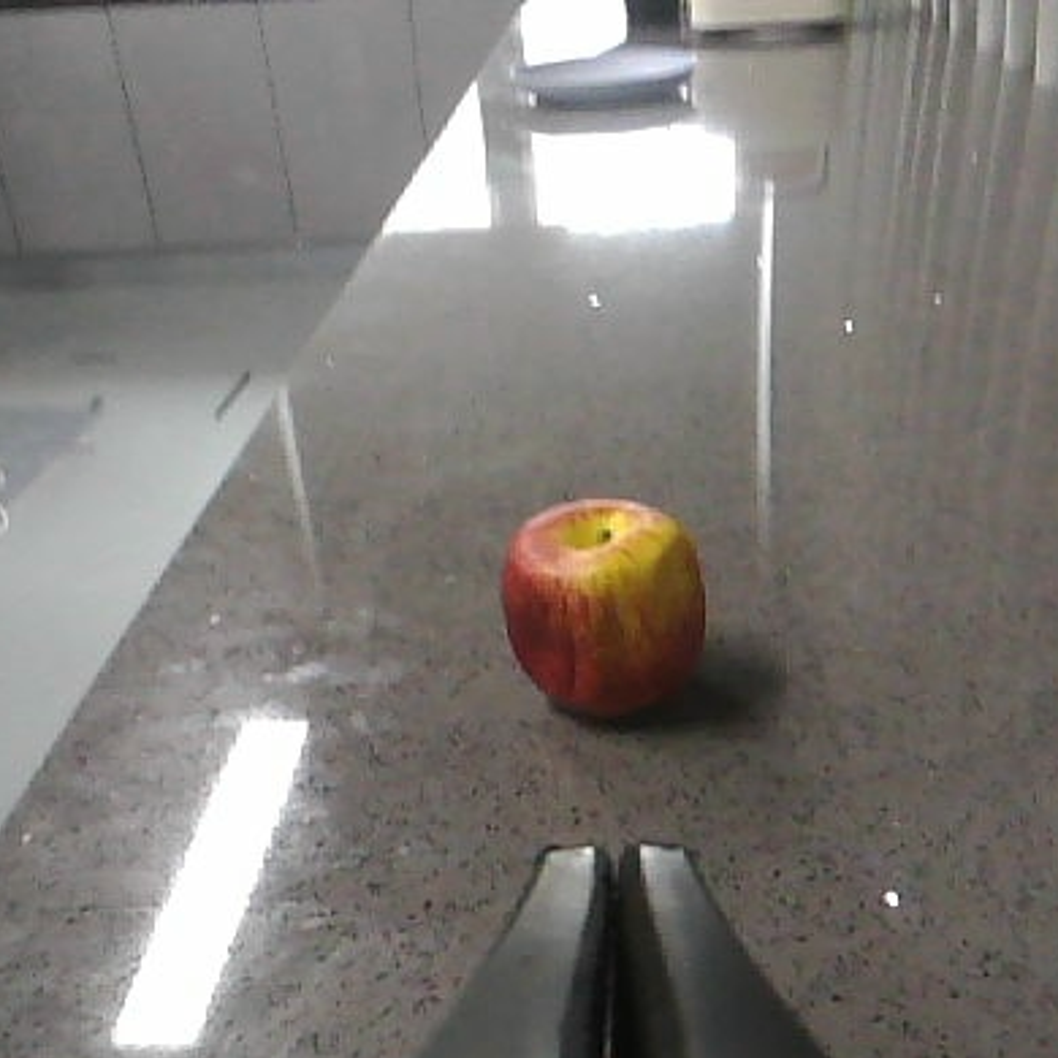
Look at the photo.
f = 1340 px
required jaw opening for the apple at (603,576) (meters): 0.07
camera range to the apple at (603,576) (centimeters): 44
